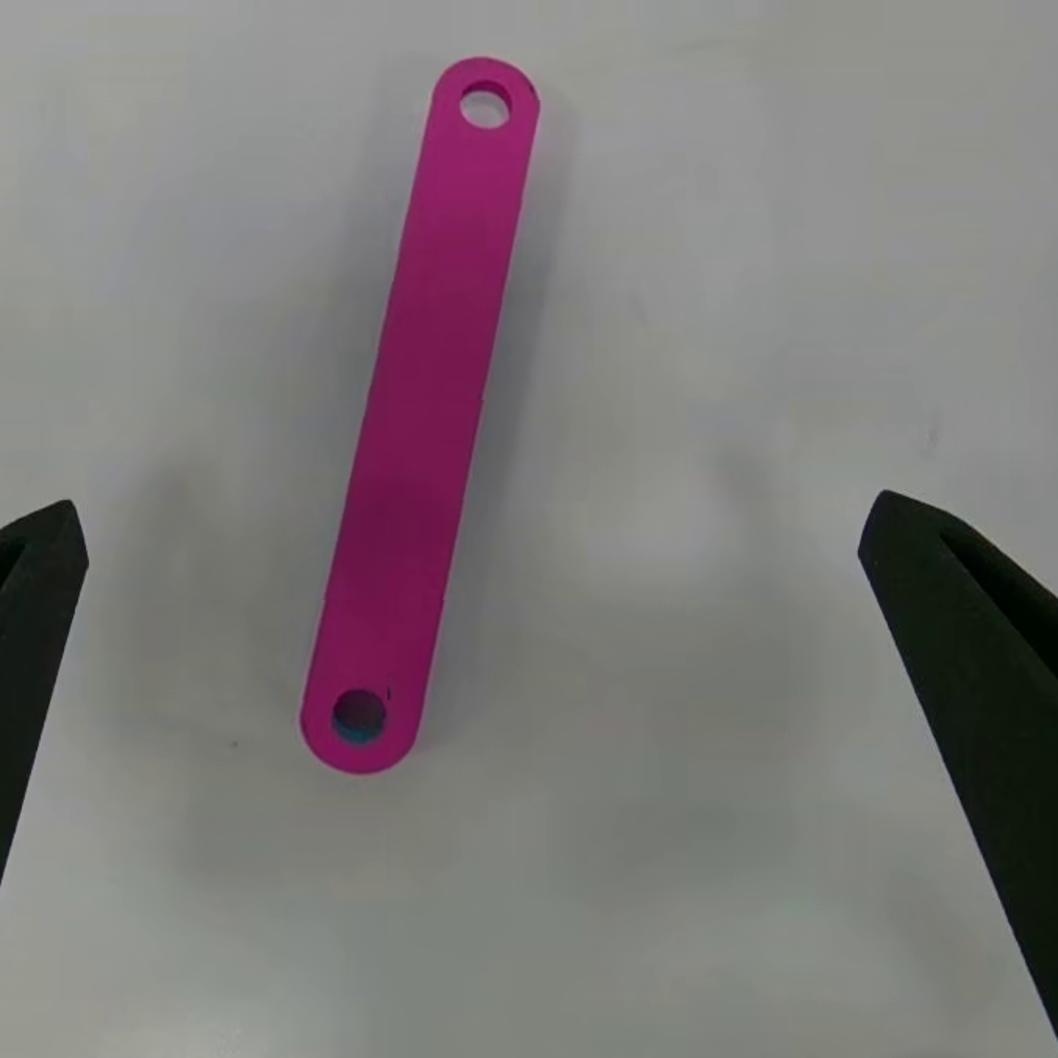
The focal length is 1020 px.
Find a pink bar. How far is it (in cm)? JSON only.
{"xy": [439, 330], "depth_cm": 17.9}
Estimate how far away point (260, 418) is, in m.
0.190
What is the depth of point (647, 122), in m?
0.204
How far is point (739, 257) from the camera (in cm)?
19.9
